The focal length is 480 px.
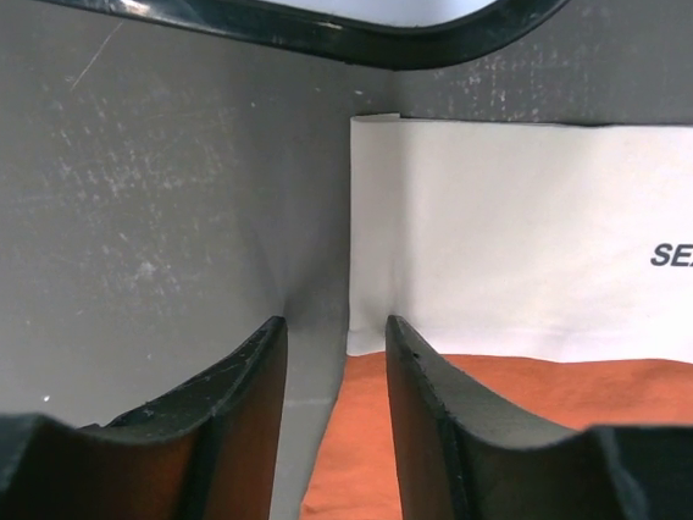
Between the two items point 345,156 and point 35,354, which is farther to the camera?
point 35,354

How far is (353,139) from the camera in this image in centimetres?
12.5

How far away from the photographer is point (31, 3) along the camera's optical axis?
4.45 inches

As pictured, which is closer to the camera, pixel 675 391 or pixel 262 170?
pixel 262 170

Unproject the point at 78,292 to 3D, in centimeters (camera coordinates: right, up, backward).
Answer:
(-8.6, -1.0, -15.2)

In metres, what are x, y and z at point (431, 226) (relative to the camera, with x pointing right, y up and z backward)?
(0.024, 0.009, -0.135)

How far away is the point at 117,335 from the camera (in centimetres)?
15.9

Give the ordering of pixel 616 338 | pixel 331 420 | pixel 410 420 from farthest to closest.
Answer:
pixel 331 420 > pixel 616 338 > pixel 410 420

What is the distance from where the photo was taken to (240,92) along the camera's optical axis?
0.121 m

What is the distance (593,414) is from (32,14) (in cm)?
20.5

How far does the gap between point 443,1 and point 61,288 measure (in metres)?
0.139

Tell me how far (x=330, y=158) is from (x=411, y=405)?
68 millimetres

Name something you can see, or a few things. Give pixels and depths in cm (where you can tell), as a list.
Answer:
- gray table [140, 186]: 13.4 cm
- rust-orange briefs [506, 392]

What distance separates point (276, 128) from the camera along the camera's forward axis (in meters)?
0.125

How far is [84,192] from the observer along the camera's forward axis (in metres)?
0.135

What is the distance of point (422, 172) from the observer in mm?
128

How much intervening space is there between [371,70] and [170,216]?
70 mm

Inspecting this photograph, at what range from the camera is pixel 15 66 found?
12.0 centimetres
